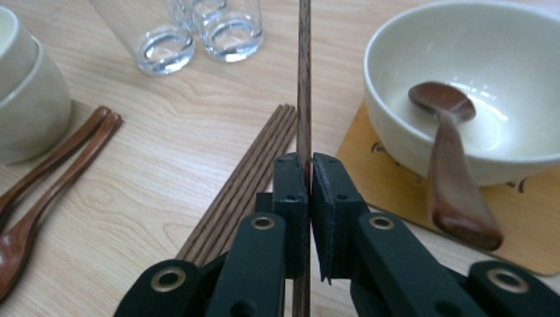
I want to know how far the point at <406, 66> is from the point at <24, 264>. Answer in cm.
30.1

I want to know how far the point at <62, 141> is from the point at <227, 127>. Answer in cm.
15.7

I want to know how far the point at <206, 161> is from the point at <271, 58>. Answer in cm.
12.5

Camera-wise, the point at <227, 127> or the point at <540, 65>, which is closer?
point at <540, 65>

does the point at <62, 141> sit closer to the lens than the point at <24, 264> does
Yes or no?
No

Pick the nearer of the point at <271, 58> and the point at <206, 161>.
point at <206, 161>

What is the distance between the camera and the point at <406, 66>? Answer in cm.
20.2

